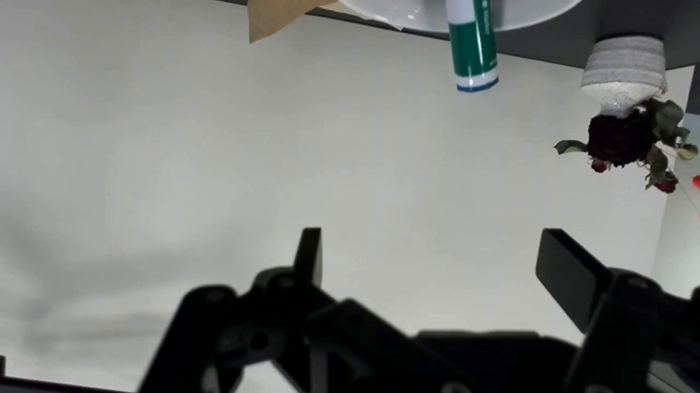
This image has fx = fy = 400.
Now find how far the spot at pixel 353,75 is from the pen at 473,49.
40.1 centimetres.
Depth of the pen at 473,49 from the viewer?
17.6 centimetres.
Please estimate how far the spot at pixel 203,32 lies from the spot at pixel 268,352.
51.4 centimetres.
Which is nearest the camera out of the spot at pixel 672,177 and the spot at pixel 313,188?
The spot at pixel 672,177.
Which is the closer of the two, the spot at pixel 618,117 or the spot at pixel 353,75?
The spot at pixel 618,117.
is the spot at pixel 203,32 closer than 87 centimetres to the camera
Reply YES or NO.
YES.
